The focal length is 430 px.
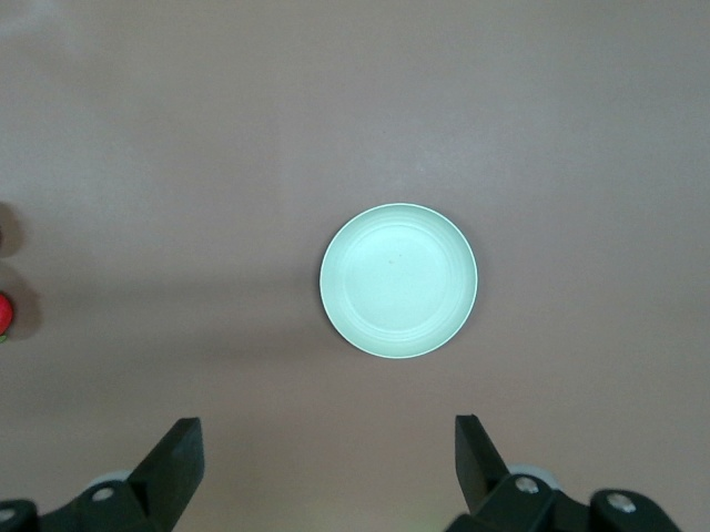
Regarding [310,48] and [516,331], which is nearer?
[310,48]

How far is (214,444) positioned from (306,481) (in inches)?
6.13

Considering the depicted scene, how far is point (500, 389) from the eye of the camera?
653 mm

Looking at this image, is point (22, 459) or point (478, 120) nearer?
point (478, 120)

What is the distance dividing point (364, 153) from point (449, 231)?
0.535ft

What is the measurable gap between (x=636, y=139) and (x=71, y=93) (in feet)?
2.627

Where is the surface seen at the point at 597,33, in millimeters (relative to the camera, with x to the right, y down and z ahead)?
(330, -322, 585)

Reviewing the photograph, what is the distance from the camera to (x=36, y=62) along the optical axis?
59.4 centimetres

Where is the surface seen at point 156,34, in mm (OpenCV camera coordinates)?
(-278, -323, 588)

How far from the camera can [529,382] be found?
65.1cm

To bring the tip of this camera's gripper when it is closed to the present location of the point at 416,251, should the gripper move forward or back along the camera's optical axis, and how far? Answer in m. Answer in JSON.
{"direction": "forward", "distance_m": 0.457}

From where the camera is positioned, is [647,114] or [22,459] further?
[22,459]

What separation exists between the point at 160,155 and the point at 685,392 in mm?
860

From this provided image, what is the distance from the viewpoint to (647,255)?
24.58 inches

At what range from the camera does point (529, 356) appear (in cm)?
64.6

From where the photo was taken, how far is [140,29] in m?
0.587

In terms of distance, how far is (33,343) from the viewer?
646 mm

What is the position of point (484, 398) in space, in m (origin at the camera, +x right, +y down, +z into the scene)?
(0.193, 0.200, 0.654)

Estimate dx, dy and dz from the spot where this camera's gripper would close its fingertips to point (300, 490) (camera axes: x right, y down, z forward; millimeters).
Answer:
(-81, 294, 513)

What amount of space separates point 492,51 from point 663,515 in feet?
2.038

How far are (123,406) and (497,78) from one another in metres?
0.737

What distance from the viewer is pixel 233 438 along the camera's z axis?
665 mm

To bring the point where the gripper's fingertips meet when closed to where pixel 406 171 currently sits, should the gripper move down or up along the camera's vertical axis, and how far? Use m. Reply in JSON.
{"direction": "up", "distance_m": 0.197}

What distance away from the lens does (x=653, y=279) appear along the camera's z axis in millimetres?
629

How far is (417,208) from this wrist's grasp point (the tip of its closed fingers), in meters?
0.468
